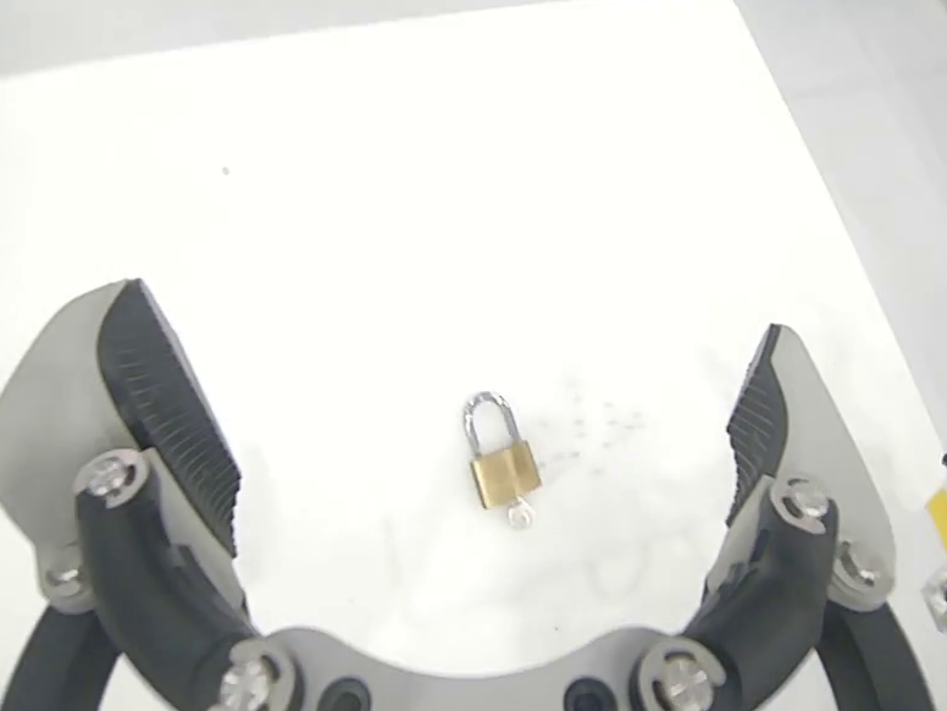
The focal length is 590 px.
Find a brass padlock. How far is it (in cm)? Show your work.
Location: (507, 475)
Edges: (485, 392), (519, 526)
Size in the image = sqrt((519 - 485)^2 + (526 - 392)^2) = 138 px
Real size ≈ 9.6 cm
Depth = focal length * real size / size in the image = 590 * 9.6 / 138 = 41.0 cm
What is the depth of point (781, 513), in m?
0.085
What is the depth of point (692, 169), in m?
0.551
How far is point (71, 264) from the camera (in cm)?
34.1
